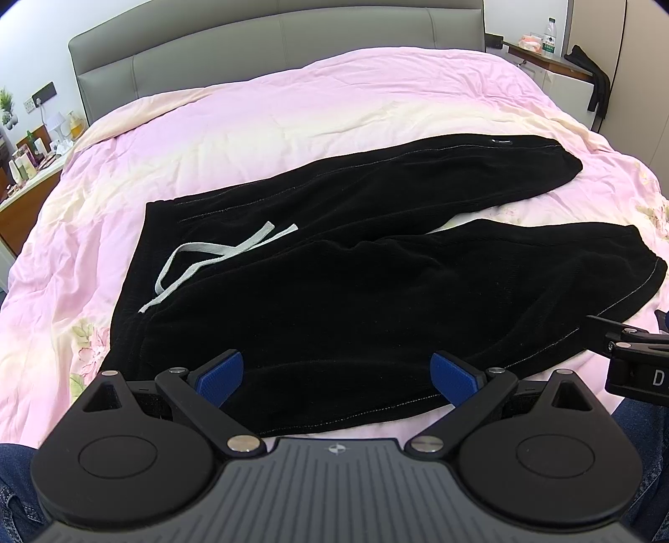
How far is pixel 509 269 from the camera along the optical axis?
365 mm

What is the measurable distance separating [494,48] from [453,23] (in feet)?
1.42

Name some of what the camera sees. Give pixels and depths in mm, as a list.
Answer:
- grey headboard (272,42): 919 mm
- grey drawstring (209,255): 405 mm
- pink bed cover (293,113): 678 mm

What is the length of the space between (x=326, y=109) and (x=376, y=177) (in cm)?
30.8

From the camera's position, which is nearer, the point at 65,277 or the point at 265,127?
the point at 65,277

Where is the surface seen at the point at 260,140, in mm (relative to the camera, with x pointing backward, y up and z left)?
(-610, 293, 155)

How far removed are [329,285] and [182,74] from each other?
3.760 feet

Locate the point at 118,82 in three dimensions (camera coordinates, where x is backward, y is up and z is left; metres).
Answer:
(-0.863, 0.812, 0.893)

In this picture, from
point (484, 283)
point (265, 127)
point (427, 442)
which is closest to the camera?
point (427, 442)

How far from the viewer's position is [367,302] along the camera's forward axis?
1.174ft

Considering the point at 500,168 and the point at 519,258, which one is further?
the point at 500,168

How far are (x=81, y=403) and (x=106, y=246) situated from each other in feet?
1.67

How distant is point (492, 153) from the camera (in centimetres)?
56.0

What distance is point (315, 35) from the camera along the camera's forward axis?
92.3 centimetres

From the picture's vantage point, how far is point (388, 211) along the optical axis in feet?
1.50

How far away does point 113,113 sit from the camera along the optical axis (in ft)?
2.39

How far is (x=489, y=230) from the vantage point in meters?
0.40

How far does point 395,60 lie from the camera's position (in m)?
0.80
